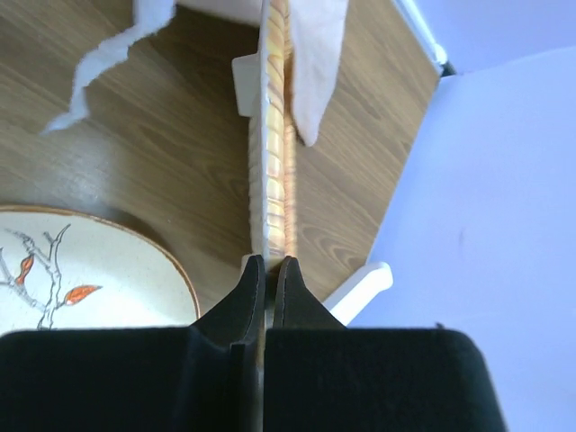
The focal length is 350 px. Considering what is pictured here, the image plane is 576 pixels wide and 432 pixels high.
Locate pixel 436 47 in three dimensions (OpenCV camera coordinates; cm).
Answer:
(20.4, -24.0, 49.2)

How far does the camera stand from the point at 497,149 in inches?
16.85

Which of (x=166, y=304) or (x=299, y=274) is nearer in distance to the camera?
(x=299, y=274)

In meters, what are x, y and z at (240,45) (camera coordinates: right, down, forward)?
(-0.042, -0.144, 0.294)

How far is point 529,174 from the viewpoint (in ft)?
1.275

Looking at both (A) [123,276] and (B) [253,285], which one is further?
(A) [123,276]

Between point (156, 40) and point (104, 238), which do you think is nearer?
point (104, 238)

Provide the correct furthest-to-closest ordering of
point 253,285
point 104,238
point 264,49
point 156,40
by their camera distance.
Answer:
point 156,40
point 104,238
point 264,49
point 253,285

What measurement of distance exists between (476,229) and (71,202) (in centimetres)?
39.6

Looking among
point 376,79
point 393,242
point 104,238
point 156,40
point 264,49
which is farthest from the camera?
point 393,242

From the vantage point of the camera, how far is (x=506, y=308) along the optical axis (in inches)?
13.64

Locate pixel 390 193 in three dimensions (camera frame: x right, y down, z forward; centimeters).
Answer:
(12.3, -3.0, 43.6)

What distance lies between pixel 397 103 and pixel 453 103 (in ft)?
0.422

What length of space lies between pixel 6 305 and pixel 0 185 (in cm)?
7.0

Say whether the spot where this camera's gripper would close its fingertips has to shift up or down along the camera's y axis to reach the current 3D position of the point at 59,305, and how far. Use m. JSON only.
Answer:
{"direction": "down", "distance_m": 0.035}

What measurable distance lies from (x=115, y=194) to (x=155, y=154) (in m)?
0.041

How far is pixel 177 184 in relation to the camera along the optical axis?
27.1 centimetres

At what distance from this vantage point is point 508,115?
1.436 feet

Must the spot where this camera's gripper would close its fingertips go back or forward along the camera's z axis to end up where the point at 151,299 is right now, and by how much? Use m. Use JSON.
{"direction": "forward", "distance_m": 0.100}

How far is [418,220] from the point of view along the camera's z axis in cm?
45.6

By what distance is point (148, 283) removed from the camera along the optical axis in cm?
24.6

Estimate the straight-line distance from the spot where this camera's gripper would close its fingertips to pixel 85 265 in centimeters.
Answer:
14.7

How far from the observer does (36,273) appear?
0.689 ft

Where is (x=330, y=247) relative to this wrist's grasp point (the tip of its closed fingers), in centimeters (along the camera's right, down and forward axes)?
(4.9, 1.2, 23.1)

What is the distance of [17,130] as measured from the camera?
0.208 meters

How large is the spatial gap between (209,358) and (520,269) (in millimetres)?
394

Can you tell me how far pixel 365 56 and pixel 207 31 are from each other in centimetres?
19.2
